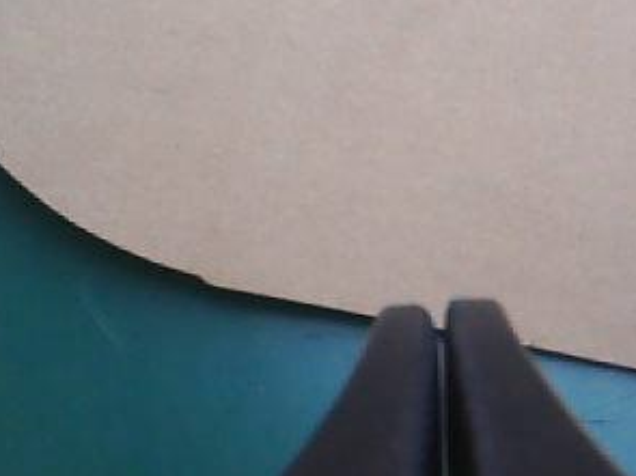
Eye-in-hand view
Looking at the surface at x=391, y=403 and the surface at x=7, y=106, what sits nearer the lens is the surface at x=391, y=403.
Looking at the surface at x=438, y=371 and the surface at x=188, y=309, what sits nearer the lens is the surface at x=438, y=371.
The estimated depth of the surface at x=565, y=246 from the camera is 23 centimetres.
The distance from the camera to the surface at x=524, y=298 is 23 centimetres.
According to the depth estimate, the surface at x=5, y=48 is 26 centimetres from the camera.
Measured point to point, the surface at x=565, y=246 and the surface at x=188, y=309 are 8 centimetres apart.
